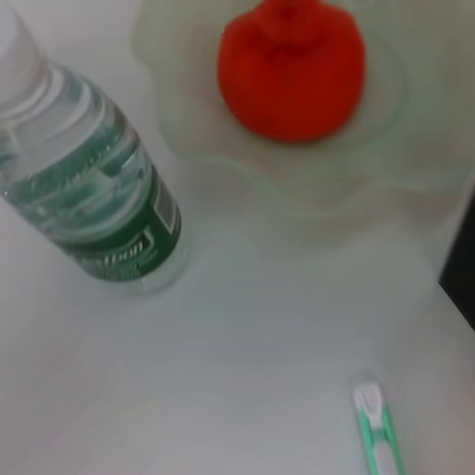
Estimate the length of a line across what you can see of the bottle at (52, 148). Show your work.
Real size ≈ 5.6 cm
Endpoints: (3, 198), (106, 95)
Size in the image = √((106 − 3)² + (198 − 95)²) = 146 px
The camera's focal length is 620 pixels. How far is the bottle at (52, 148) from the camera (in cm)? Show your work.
Distance = focal length × real size / size in the image = 620 × 5.6 / 146 = 23.8 cm
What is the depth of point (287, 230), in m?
0.350
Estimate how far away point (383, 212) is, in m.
0.350
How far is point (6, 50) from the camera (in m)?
0.196
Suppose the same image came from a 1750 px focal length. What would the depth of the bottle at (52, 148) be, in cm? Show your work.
Distance = focal length × real size / size in the image = 1750 × 5.6 / 146 = 67.1 cm
